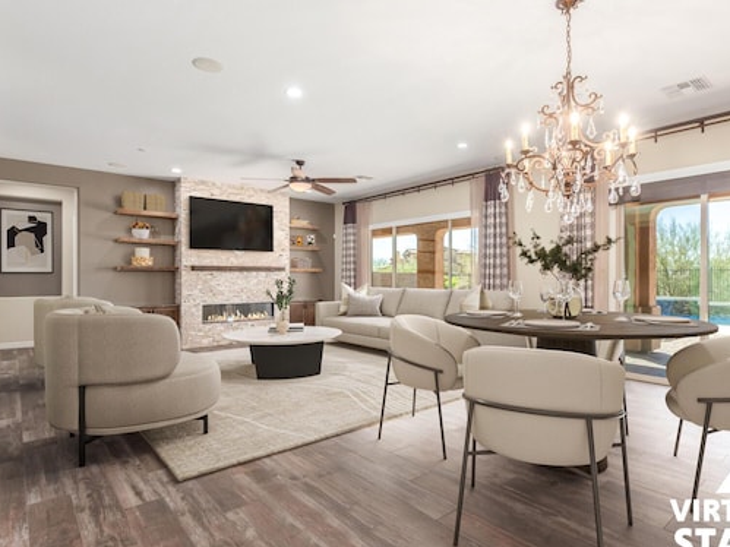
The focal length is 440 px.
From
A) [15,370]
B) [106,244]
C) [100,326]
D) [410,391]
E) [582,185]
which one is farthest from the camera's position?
[106,244]

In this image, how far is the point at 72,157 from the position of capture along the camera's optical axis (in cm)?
571

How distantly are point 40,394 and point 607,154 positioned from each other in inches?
194

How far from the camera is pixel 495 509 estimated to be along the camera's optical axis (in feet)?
6.21

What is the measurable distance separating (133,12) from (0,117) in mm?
2750

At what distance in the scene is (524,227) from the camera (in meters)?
5.48

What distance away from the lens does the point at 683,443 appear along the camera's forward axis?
8.47ft

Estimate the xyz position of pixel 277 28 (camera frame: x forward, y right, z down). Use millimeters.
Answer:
(2675, -525, -1484)

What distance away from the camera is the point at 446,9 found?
7.92 ft

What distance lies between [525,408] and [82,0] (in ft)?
9.92

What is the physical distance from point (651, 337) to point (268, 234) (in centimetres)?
660

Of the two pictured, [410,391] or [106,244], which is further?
[106,244]

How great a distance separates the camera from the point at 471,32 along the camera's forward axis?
2633mm

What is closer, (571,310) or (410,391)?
(571,310)

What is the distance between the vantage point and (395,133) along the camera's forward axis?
4584 mm

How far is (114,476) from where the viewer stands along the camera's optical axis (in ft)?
7.52

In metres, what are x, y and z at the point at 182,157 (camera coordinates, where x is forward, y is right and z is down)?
(5.65, -2.31, -1.48)

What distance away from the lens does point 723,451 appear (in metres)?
2.49

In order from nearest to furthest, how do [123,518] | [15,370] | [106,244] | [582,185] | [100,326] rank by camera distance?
[123,518] → [100,326] → [582,185] → [15,370] → [106,244]

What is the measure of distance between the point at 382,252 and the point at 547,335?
242 inches

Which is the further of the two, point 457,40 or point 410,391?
point 410,391

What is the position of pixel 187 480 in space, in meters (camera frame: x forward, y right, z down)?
(2.22, -0.88, 1.04)

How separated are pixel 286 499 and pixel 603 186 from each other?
4.40 m
